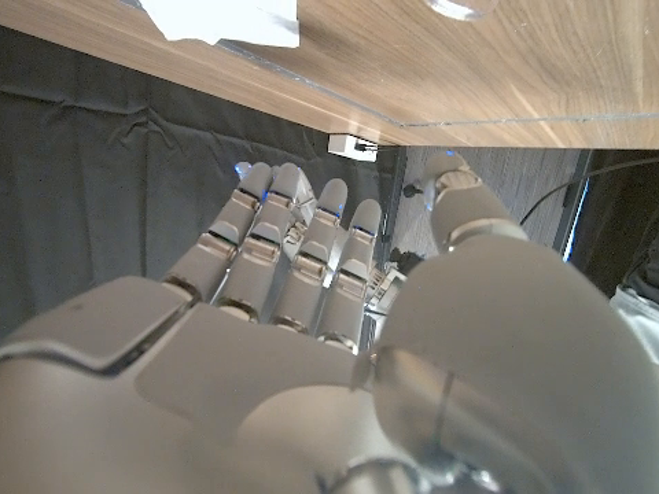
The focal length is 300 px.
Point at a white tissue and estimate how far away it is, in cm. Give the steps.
Location: (253, 21)
Edge pixels: (155, 24), (297, 24)
Apparent size = 297 - 155 = 142 px
True size ≈ 13.8 cm
Depth = focal length · true size / apparent size = 300 · 13.8 / 142 = 29.2 cm
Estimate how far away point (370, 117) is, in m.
0.610
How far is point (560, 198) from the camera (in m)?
1.527
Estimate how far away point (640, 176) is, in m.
1.540
